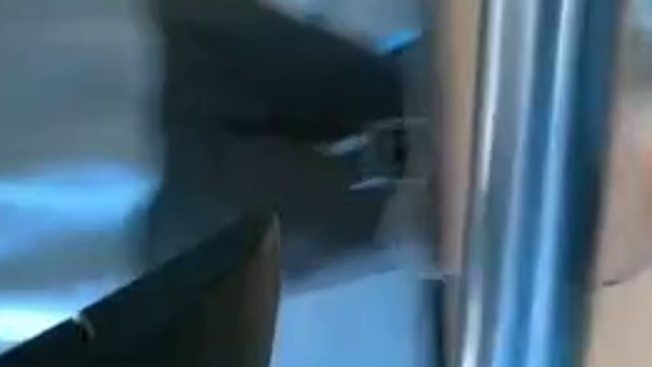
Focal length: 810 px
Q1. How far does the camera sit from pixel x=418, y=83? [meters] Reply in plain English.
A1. The camera is separated from pixel x=418, y=83 by 0.587 m.

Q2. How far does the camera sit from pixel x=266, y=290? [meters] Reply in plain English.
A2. The camera is separated from pixel x=266, y=290 by 0.102 m.

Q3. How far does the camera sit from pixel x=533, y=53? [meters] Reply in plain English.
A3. The camera is separated from pixel x=533, y=53 by 0.092 m.

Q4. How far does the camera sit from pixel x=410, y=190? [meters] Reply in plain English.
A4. The camera is separated from pixel x=410, y=190 by 0.584 m.

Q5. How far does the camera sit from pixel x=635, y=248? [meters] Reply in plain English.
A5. The camera is separated from pixel x=635, y=248 by 0.450 m.

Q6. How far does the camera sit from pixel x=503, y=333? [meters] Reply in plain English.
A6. The camera is separated from pixel x=503, y=333 by 0.099 m.

